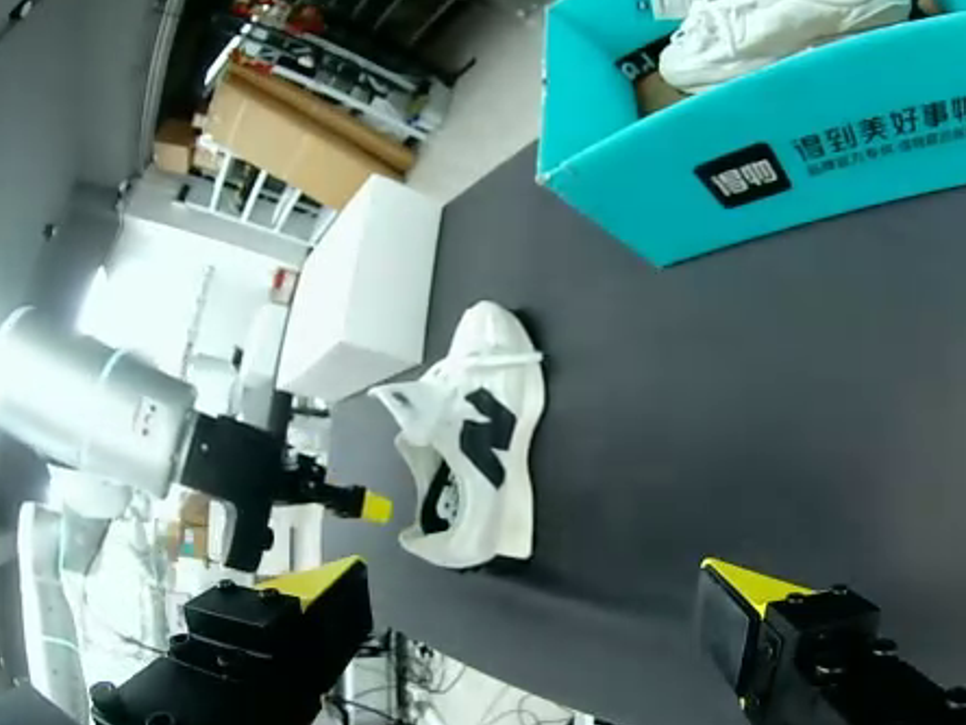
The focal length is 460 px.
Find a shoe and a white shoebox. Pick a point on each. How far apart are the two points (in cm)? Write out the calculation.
Shoe: pixel (468, 414), depth: about 44.0 cm
White shoebox: pixel (355, 327), depth: about 60.7 cm
Offset across the image: about 22.2 cm
Depth offset = 60.7 - 44.0 = 16.7 cm
Distance = sqrt(offset across the image^2 + depth offset^2) = sqrt(22.2^2 + 16.7^2) = 27.8 cm
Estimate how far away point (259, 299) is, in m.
4.218
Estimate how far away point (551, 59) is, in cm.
33.4
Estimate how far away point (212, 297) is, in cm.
382.2
